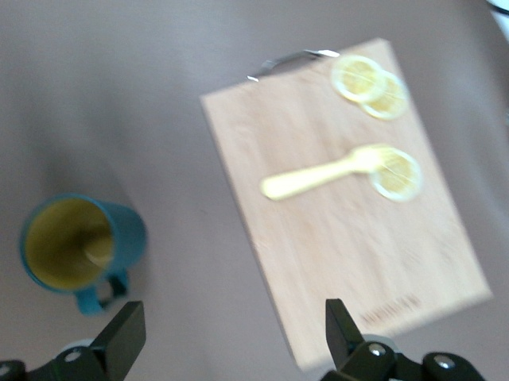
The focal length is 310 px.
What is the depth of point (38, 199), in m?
0.349
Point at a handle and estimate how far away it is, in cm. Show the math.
Position in the image: (278, 186)
Edges: (262, 191), (354, 168)
Size in pixels = √((354 - 262)² + (191 - 168)²) = 95 px
Actual size ≈ 11.0 cm
Distance from the camera = focal length × actual size / size in pixels = 310 × 11.0 / 95 = 35.9 cm
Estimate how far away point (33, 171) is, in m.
0.351
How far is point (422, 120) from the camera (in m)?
0.373
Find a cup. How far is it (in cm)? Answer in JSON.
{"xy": [82, 241], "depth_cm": 33.7}
